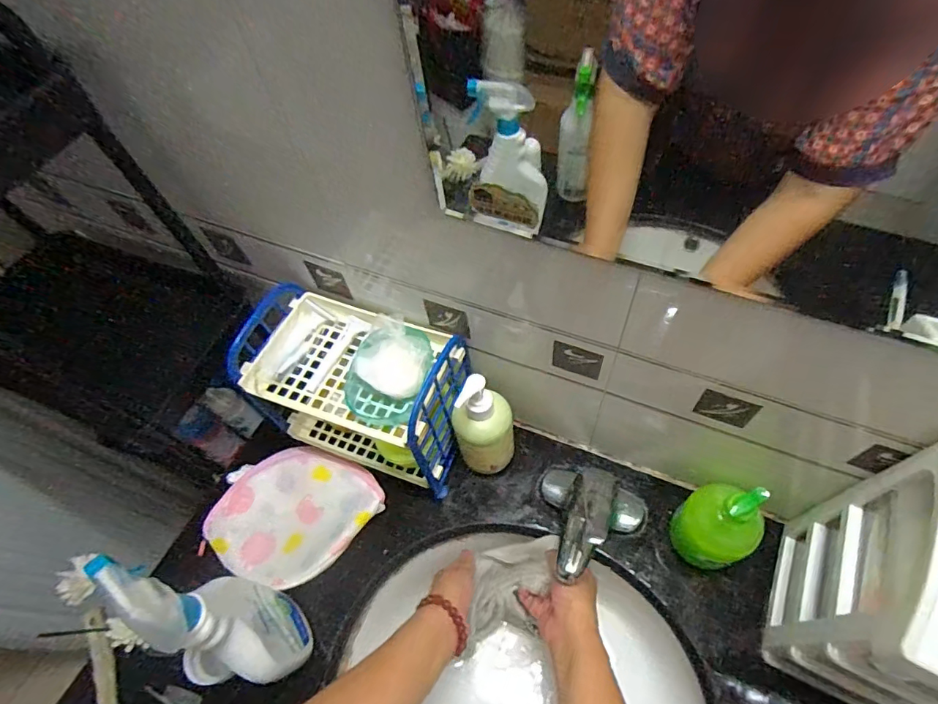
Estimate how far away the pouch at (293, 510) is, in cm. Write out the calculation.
Edges: (340, 458), (233, 575)
True size ≈ 20.2 cm
Apparent size = √((340 - 233)² + (575 - 458)²) = 159 px
Focal length ≈ 490 px
Depth = focal length · true size / apparent size = 490 · 20.2 / 159 = 62.3 cm
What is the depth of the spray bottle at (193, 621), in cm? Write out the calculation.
Edges: (91, 590), (311, 628)
True size ≈ 20.6 cm
Apparent size = √((311 - 91)² + (628 - 590)²) = 223 px
Depth = focal length · true size / apparent size = 490 · 20.6 / 223 = 45.3 cm
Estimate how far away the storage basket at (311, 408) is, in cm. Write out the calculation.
Edges: (226, 353), (457, 450)
True size ≈ 30.7 cm
Apparent size = √((457 - 226)² + (450 - 353)²) = 251 px
Depth = focal length · true size / apparent size = 490 · 30.7 / 251 = 59.9 cm
